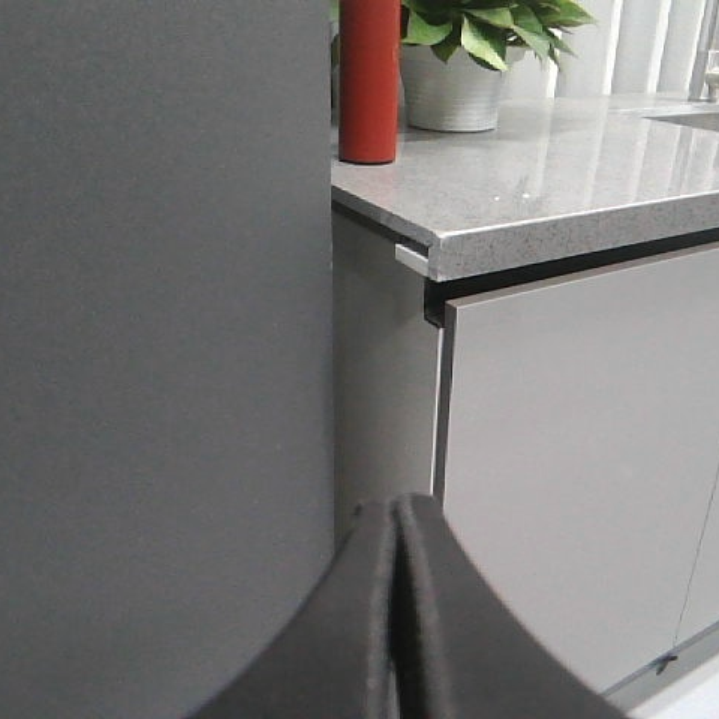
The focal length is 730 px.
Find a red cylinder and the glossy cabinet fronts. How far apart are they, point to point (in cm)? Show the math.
Red cylinder: at (370, 75), depth ≈ 79.8 cm
Glossy cabinet fronts: at (587, 451), depth ≈ 84.9 cm
Offset in the image plane ≈ 48.4 cm
Depth offset = 84.9 − 79.8 = 5.1 cm
Total distance = √(offset in the image plane² + depth offset²) = √(48.4² + 5.1²) = 48.7 cm
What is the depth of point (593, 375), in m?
0.799
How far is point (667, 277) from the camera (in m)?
0.798
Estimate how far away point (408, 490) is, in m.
0.790
